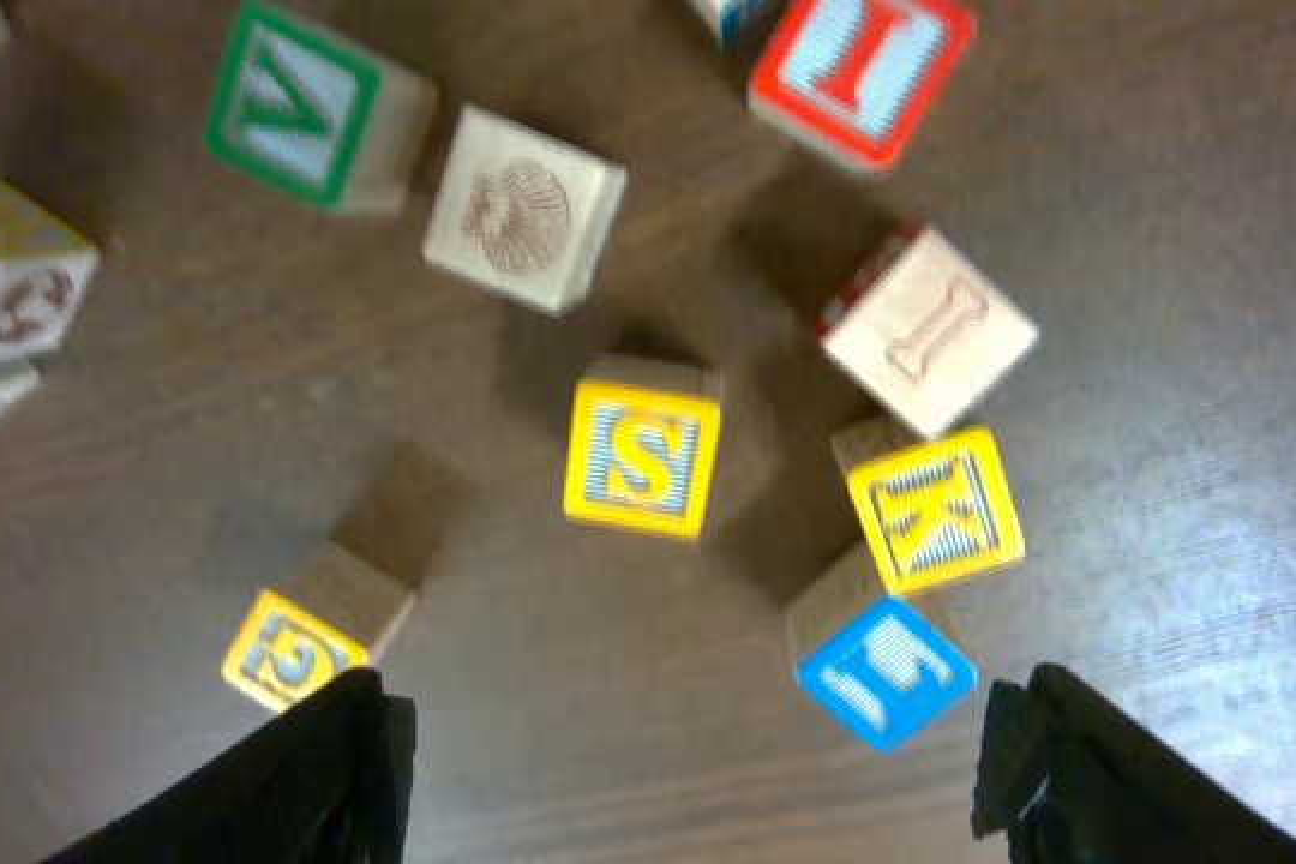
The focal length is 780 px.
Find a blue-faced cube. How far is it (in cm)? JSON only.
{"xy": [884, 670], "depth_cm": 17.4}
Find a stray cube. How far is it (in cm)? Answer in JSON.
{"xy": [526, 207], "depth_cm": 15.2}
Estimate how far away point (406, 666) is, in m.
0.222
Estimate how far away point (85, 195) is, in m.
0.192
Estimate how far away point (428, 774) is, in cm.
23.3
